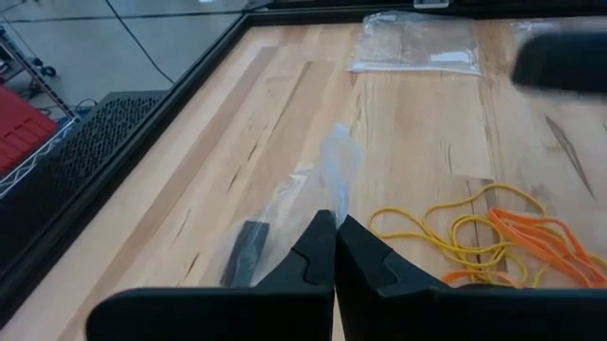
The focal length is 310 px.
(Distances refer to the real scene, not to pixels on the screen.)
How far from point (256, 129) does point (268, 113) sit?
3.0 cm

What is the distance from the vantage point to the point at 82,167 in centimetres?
59.2

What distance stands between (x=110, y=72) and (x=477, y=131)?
101.96 inches

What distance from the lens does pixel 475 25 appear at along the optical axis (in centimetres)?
44.4

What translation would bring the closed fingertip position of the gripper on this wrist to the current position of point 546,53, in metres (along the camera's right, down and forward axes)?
(0.097, -0.073, 0.026)

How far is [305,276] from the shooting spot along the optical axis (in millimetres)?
61

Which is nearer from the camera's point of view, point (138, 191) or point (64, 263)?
point (64, 263)

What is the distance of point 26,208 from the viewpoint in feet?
1.754

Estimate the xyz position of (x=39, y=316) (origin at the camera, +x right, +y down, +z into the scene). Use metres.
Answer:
(-0.207, 0.111, 0.236)

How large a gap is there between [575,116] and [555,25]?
0.199 metres

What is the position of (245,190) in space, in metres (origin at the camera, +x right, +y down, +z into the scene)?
(-0.058, 0.017, 0.294)

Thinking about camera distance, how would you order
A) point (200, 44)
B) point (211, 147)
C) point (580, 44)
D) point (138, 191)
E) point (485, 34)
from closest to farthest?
1. point (580, 44)
2. point (138, 191)
3. point (211, 147)
4. point (485, 34)
5. point (200, 44)

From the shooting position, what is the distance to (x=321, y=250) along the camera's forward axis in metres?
0.074

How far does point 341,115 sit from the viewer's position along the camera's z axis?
1.146 ft

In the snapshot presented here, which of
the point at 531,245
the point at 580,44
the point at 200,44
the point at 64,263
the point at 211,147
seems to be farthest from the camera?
the point at 200,44

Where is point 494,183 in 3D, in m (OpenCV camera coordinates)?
(0.161, 0.008, 0.260)

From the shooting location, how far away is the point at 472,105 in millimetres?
330

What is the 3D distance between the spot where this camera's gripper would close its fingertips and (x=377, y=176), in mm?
182

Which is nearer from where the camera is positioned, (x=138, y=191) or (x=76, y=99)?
(x=138, y=191)

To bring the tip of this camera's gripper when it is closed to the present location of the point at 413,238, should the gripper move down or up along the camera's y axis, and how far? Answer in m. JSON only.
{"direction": "down", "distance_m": 0.031}

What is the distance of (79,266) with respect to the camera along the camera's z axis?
0.859 ft

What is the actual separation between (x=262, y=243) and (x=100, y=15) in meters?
3.980

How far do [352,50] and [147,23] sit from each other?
10.047 ft

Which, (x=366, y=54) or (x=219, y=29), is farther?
(x=219, y=29)

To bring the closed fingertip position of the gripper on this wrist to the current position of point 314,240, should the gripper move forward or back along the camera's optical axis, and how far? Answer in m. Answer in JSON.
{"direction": "back", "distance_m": 0.030}

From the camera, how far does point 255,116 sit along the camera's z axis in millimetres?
373

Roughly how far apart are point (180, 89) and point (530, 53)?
382 mm
